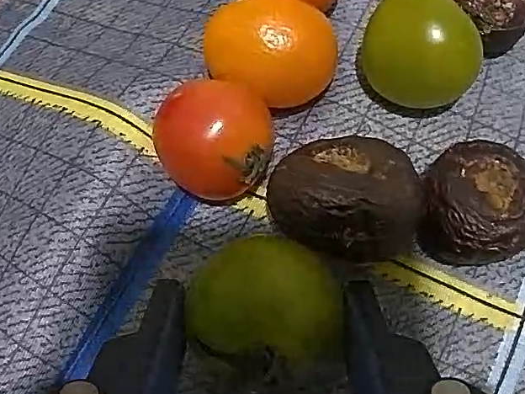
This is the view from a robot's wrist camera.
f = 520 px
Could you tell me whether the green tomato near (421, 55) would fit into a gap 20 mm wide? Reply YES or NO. NO.
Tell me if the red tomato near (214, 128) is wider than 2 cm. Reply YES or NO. YES.
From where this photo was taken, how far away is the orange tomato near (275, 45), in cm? That's 13.9 cm.
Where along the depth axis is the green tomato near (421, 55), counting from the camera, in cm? Close to 13.6 cm.
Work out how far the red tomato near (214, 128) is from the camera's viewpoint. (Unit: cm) The camera is 12.9 cm from the red tomato near (214, 128).
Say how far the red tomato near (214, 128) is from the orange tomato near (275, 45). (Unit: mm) Roughly 30 mm.
